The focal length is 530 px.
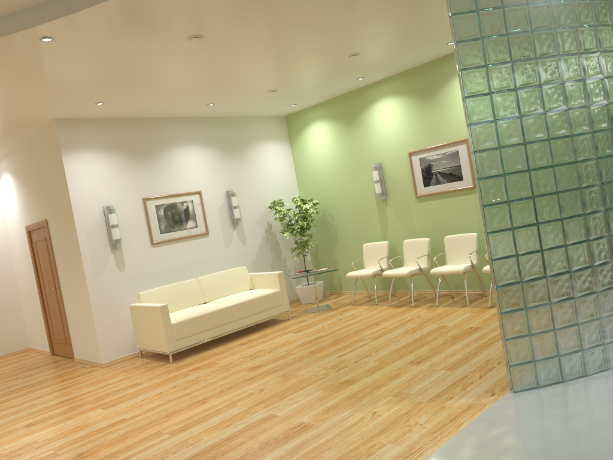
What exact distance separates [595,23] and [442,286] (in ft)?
15.0

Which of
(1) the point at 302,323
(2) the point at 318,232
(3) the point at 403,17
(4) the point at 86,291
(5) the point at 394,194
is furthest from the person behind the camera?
(2) the point at 318,232

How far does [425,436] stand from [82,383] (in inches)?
181

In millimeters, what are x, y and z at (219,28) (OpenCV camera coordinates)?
(-782, -1822, 4802)

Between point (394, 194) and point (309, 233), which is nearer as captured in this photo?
point (394, 194)

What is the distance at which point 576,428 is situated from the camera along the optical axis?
3248 millimetres

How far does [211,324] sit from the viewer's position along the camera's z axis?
7071 mm

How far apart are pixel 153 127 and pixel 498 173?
5.59 metres

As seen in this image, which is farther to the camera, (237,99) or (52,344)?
(52,344)

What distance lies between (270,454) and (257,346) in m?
3.12

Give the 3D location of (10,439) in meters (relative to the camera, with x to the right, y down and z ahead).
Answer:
(-2.72, 1.92, 4.88)

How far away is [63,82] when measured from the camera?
5545 millimetres

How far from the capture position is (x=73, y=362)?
303 inches

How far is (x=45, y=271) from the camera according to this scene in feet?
26.9

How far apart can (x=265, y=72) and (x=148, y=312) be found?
339 centimetres

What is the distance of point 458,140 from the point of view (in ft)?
24.1

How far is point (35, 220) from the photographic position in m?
8.13

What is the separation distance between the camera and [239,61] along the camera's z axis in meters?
5.93

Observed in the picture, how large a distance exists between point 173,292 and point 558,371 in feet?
16.9

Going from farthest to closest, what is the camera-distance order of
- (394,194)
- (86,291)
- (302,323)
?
1. (394,194)
2. (302,323)
3. (86,291)

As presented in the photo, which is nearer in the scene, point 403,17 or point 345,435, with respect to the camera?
point 345,435

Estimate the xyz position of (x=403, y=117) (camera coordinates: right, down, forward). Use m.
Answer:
(1.45, -1.69, 7.96)

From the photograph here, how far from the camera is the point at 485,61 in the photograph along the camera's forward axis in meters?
3.84
